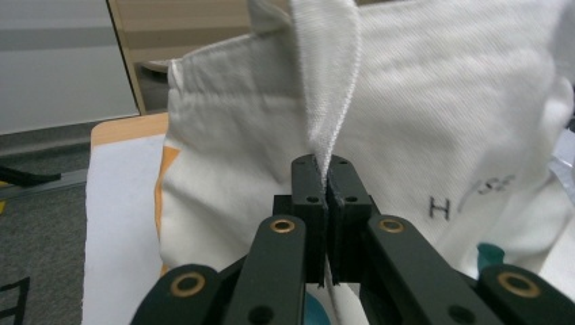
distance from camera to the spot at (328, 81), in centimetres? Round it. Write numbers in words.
Ten centimetres
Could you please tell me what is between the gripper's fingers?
A white fabric strap is between the gripper's fingers.
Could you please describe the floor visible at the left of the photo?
The floor at the left is dark grey and looks carpeted.
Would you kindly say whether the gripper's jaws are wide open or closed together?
Closed together
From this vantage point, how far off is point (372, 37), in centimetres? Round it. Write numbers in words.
Twelve centimetres
